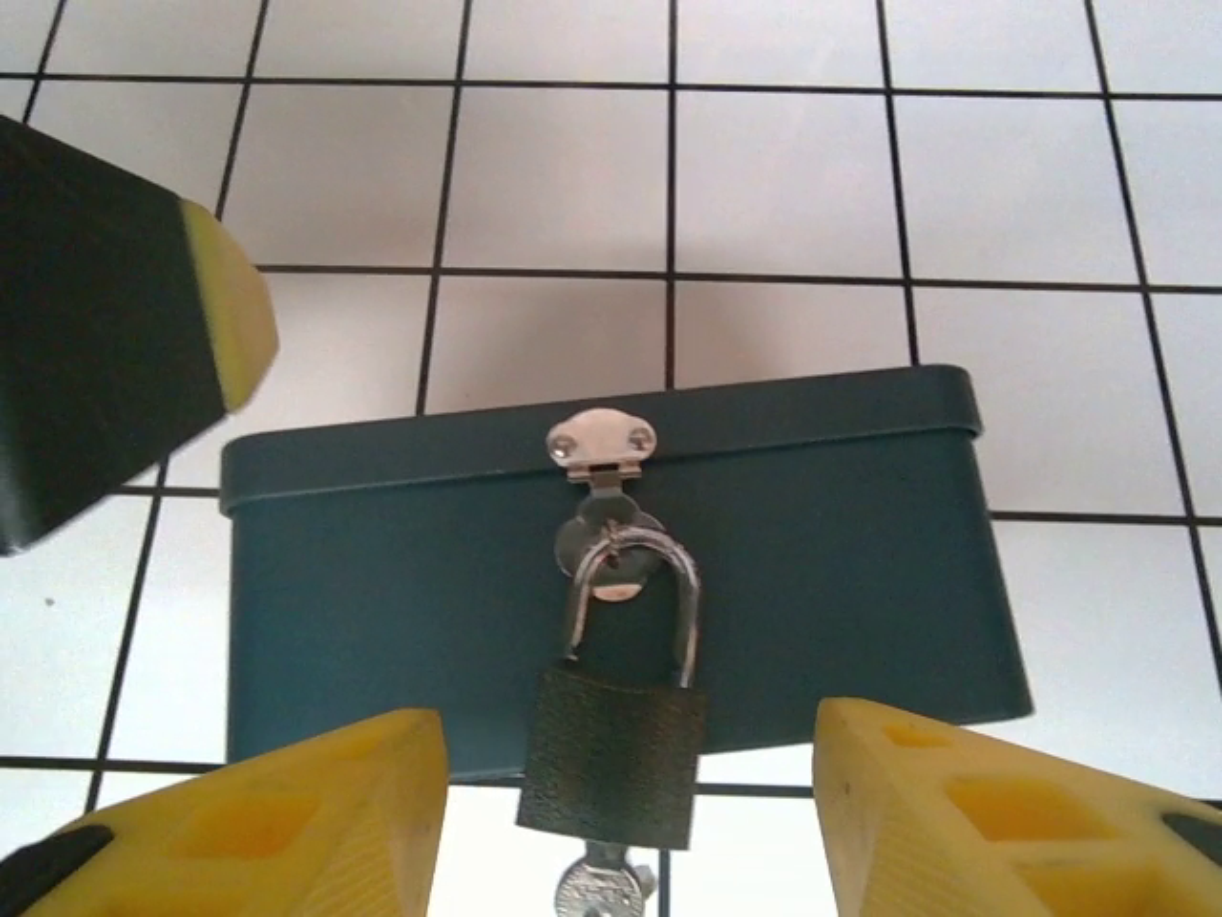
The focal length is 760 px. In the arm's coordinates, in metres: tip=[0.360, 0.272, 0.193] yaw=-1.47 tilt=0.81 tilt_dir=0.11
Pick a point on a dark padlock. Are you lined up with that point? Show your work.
Dark padlock: pixel (613, 749)
Spot straight below the gripper: (629, 742)
Gap right in the image ≈ -0.003 m
Gap up in the image ≈ -0.001 m
Image right, in the arm's axes = (cos(yaw), sin(yaw)) = (cos(-1.47), sin(-1.47)) = (0.101, -0.995)
Image up, in the arm's axes = (-sin(yaw), cos(yaw)) = (0.995, 0.101)
Move = gap right * image right + gap up * image up = -0.003 * (0.101, -0.995) + (-0.001) * (0.995, 0.101) = (-0.001, 0.003) m
New position = tip + move = (0.360, 0.272) + (-0.001, 0.003) = (0.359, 0.275) m
Length of the move = sqrt((-0.001)^2 + 0.003^2) = 0.003 m
Lined up (within 0.02 m)? 0.003 < 0.02, so yes
